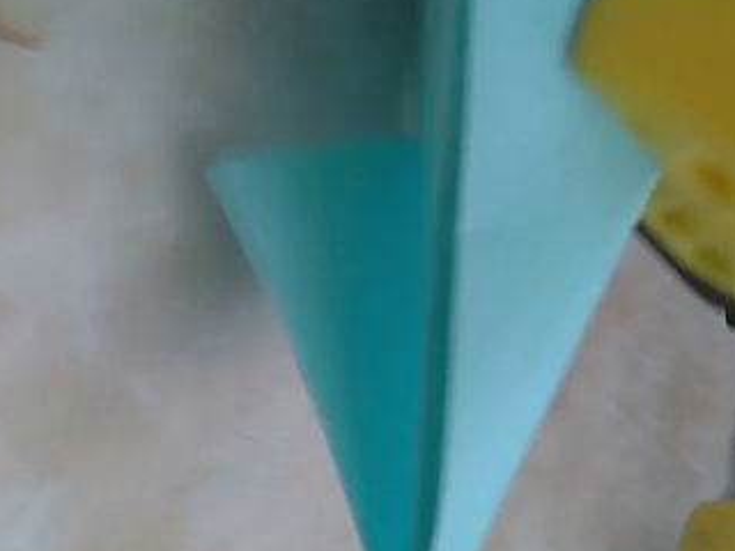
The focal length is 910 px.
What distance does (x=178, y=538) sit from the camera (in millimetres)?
180

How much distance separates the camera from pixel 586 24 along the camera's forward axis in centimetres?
12.7

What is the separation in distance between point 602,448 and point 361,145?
0.816ft

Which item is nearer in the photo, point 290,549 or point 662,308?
point 290,549

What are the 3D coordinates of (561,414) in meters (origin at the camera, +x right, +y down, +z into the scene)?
(0.070, 0.051, 0.356)

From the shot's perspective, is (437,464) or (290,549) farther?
(290,549)

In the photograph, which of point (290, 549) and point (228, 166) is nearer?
point (228, 166)

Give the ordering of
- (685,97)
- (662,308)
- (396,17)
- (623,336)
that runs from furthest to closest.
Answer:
(662,308) > (623,336) > (396,17) > (685,97)

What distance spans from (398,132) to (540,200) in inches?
3.78

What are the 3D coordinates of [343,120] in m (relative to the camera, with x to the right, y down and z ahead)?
(-0.006, -0.035, 0.203)

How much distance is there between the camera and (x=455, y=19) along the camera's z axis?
0.123m

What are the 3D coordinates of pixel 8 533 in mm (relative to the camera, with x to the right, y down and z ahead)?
(-58, 42, 143)

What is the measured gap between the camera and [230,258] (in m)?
0.178

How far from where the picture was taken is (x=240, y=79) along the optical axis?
17.1 cm

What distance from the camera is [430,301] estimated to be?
13.3cm

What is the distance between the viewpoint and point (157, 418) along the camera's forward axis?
16.9cm

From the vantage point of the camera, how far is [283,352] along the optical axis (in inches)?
7.83

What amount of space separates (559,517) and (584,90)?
0.275m

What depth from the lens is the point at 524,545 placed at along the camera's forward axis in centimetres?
34.6

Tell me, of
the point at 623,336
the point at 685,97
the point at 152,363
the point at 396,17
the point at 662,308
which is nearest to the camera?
the point at 685,97

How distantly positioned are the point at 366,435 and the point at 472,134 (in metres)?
0.050

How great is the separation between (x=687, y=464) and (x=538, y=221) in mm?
453

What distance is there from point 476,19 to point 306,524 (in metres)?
0.138
